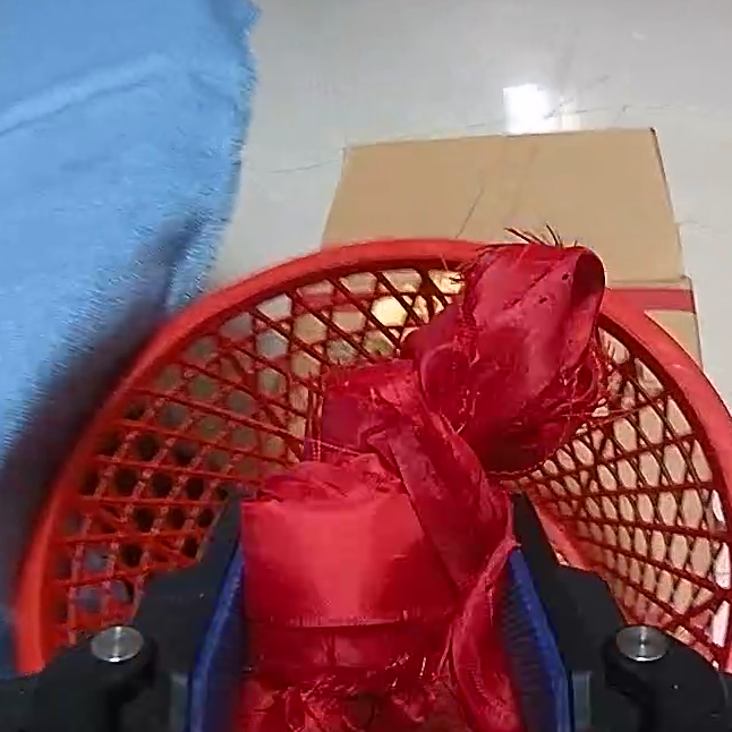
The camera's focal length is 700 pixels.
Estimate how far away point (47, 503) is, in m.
0.217
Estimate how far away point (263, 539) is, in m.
0.100
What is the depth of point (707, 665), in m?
0.068
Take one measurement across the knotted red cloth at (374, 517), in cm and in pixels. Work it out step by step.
True span ≈ 4.1 cm
Edge pixels: (255, 494), (513, 544)
Span in the image = √((513 - 255)² + (544 - 494)²) = 263 px
